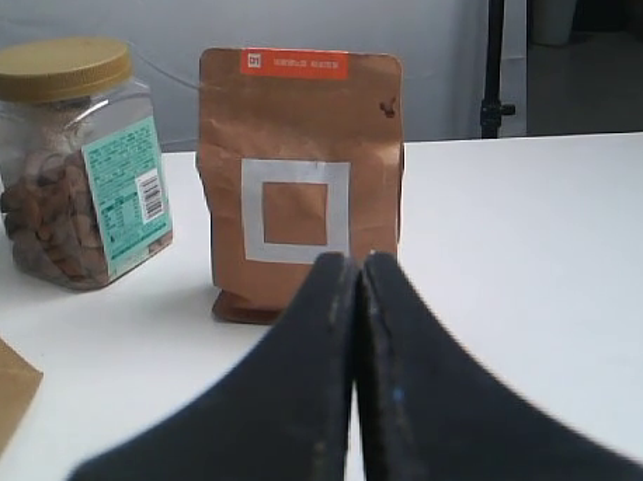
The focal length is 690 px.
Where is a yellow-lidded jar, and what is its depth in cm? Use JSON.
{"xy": [65, 121], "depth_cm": 47.1}
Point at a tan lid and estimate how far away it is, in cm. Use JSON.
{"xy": [59, 69], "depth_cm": 46.3}
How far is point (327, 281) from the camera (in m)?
0.103
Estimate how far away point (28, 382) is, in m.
0.418
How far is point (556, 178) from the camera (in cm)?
64.8
